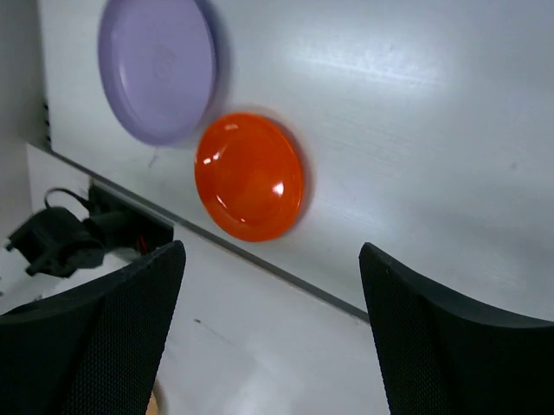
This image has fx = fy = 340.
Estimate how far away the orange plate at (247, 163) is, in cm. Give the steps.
Real size ≈ 14.8 cm
Opposite edges: (248, 114), (248, 240)
Size in pixels = 240 - 114 = 126 px
Distance = focal length · real size / size in pixels = 340 · 14.8 / 126 = 39.9 cm
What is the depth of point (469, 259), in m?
0.306
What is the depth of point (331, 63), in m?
0.324
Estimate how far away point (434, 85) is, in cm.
28.5
